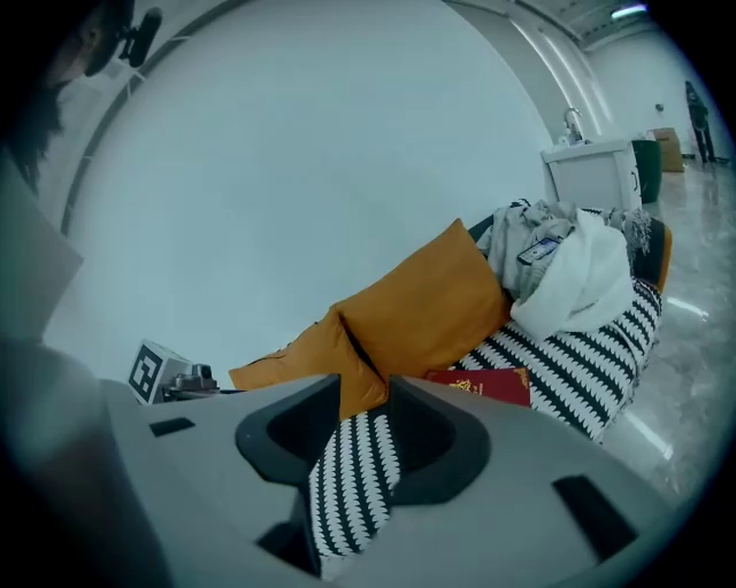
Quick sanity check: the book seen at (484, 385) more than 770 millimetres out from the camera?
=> no
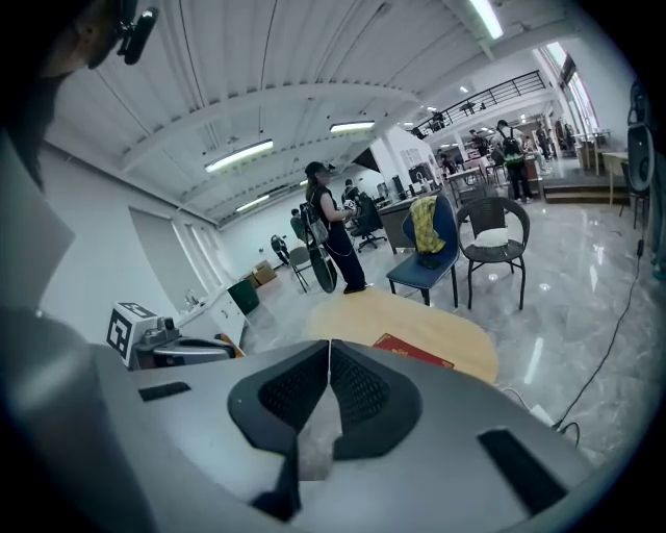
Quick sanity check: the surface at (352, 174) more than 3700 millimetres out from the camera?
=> yes
